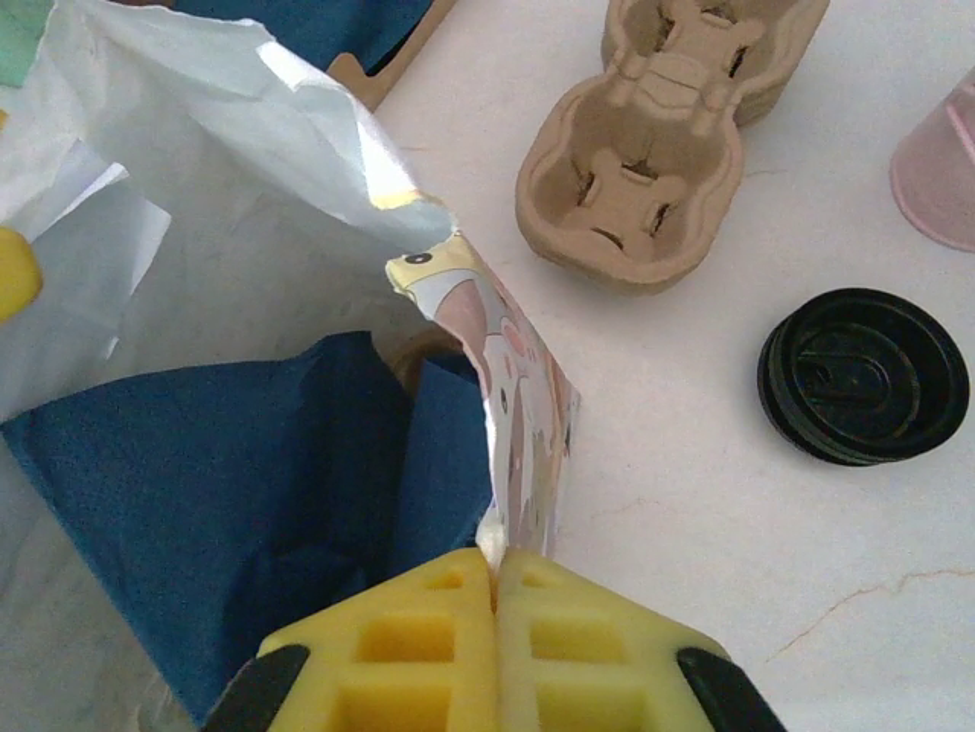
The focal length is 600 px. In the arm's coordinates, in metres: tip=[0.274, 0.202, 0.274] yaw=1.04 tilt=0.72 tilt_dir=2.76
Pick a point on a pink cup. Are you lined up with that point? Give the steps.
Pink cup: at (933, 166)
Spot straight below the gripper: (547, 531)
Offset right in the picture ≈ 0.210 m
Offset up in the picture ≈ 0.192 m
Picture right, in the arm's axes = (cos(yaw), sin(yaw)) = (cos(1.04), sin(1.04)) = (0.506, 0.862)
Picture up, in the arm's axes = (-sin(yaw), cos(yaw)) = (-0.862, 0.506)
Move = offset right · picture right + offset up · picture up = 0.210 · (0.506, 0.862) + 0.192 · (-0.862, 0.506) = (-0.059, 0.278) m
Target = tip + move = (0.274, 0.202) + (-0.059, 0.278) = (0.215, 0.480) m
Distance to move = √((-0.059)² + 0.278²) = 0.284 m
Lined up (within 0.02 m)? 0.284 ≥ 0.02, so no
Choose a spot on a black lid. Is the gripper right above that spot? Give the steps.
Black lid: at (861, 372)
Spot straight below the gripper: (547, 531)
Offset right in the picture ≈ 0.165 m
Offset up in the picture ≈ 0.082 m
Picture right, in the arm's axes = (cos(yaw), sin(yaw)) = (cos(1.04), sin(1.04)) = (0.506, 0.862)
Picture up, in the arm's axes = (-sin(yaw), cos(yaw)) = (-0.862, 0.506)
Move = offset right · picture right + offset up · picture up = 0.165 · (0.506, 0.862) + 0.082 · (-0.862, 0.506) = (0.013, 0.184) m
Target = tip + move = (0.274, 0.202) + (0.013, 0.184) = (0.287, 0.386) m
Distance to move = √(0.013² + 0.184²) = 0.184 m
Lined up (within 0.02 m)? 0.184 ≥ 0.02, so no
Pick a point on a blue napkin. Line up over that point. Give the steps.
Blue napkin: at (367, 29)
Spot straight below the gripper: (547, 531)
Offset right in the picture ≈ -0.109 m
Offset up in the picture ≈ 0.313 m
Picture right, in the arm's axes = (cos(yaw), sin(yaw)) = (cos(1.04), sin(1.04)) = (0.506, 0.862)
Picture up, in the arm's axes = (-sin(yaw), cos(yaw)) = (-0.862, 0.506)
Move = offset right · picture right + offset up · picture up = -0.109 · (0.506, 0.862) + 0.313 · (-0.862, 0.506) = (-0.325, 0.064) m
Target = tip + move = (0.274, 0.202) + (-0.325, 0.064) = (-0.051, 0.266) m
Distance to move = √((-0.325)² + 0.064²) = 0.331 m
Lined up to begin with (within 0.02 m)? 0.331 ≥ 0.02, so no
